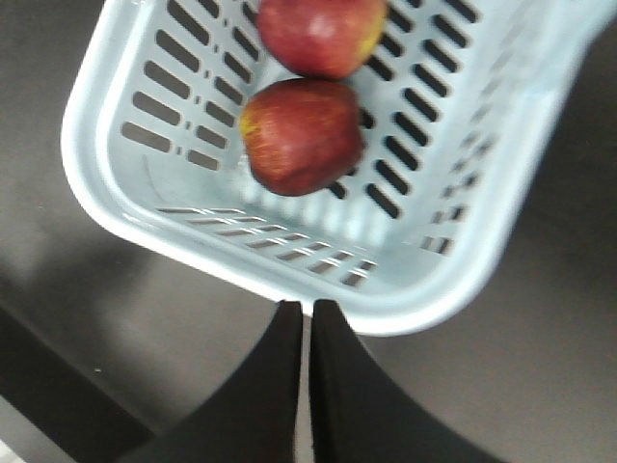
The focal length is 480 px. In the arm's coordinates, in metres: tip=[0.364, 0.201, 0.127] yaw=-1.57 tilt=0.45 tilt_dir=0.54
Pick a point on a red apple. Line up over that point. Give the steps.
Red apple: at (324, 39)
Where the gripper would land: (353, 288)
Gap right in the image ≈ -0.031 m
Gap up in the image ≈ 0.141 m
Image right, in the arm's axes = (cos(yaw), sin(yaw)) = (cos(-1.57), sin(-1.57)) = (0.001, -1.000)
Image up, in the arm's axes = (-sin(yaw), cos(yaw)) = (1.000, 0.001)
Move = gap right × image right + gap up × image up = -0.031 × (0.001, -1.000) + 0.141 × (1.000, 0.001) = (0.141, 0.031) m
New position = tip + move = (0.364, 0.201) + (0.141, 0.031) = (0.505, 0.232) m
Distance to move = √(0.141² + 0.031²) = 0.144 m
Lined up already (within 0.02 m)? 0.144 ≥ 0.02, so no
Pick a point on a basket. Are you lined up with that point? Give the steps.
Basket: at (464, 84)
Where the gripper would land: (353, 288)
Gap right in the image ≈ 0.057 m
Gap up in the image ≈ 0.128 m
Image right, in the arm's axes = (cos(yaw), sin(yaw)) = (cos(-1.57), sin(-1.57)) = (0.001, -1.000)
Image up, in the arm's axes = (-sin(yaw), cos(yaw)) = (1.000, 0.001)
Move = gap right × image right + gap up × image up = 0.057 × (0.001, -1.000) + 0.128 × (1.000, 0.001) = (0.128, -0.057) m
New position = tip + move = (0.364, 0.201) + (0.128, -0.057) = (0.492, 0.144) m
Distance to move = √(0.128² + (-0.057)²) = 0.140 m
Lined up (within 0.02 m)? 0.140 ≥ 0.02, so no
